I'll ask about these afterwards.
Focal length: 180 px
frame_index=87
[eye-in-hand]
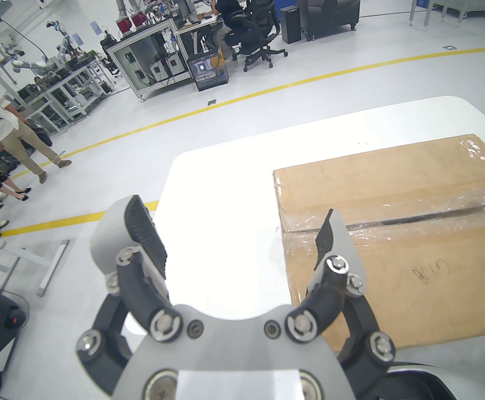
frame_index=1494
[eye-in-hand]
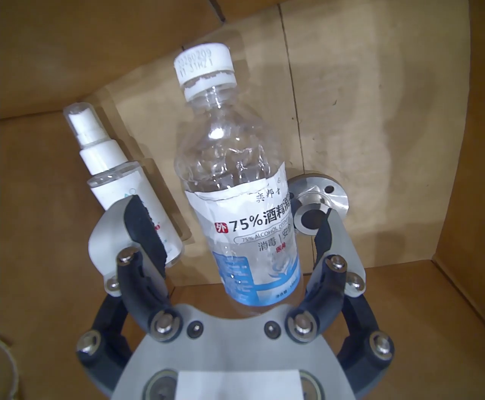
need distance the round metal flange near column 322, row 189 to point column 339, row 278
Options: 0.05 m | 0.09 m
0.09 m
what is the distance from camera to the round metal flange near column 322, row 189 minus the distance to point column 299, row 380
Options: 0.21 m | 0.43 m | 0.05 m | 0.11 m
0.11 m
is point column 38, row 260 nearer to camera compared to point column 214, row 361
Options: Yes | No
No
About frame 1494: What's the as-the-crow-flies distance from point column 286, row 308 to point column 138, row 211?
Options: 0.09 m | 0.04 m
0.09 m
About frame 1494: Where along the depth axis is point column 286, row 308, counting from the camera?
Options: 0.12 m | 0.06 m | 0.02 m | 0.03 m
0.06 m
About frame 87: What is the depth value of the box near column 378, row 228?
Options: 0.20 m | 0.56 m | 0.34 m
0.20 m
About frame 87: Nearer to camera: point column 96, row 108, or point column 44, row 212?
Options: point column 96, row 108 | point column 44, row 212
point column 44, row 212
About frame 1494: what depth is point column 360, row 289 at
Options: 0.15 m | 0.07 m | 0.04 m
0.07 m
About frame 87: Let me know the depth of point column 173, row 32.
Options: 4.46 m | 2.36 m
2.36 m
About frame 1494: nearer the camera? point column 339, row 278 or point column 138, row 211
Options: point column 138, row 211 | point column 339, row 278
point column 339, row 278
